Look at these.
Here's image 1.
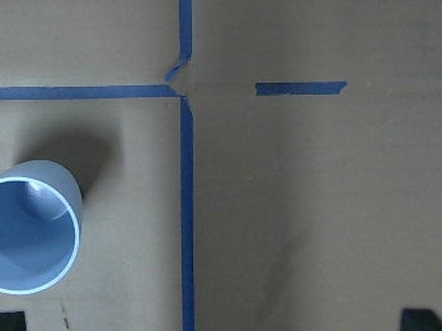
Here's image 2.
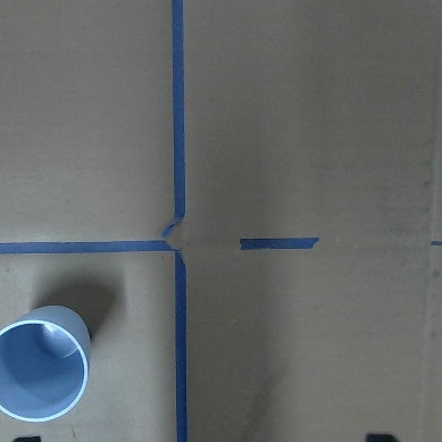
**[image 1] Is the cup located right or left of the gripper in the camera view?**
left

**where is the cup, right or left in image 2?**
left

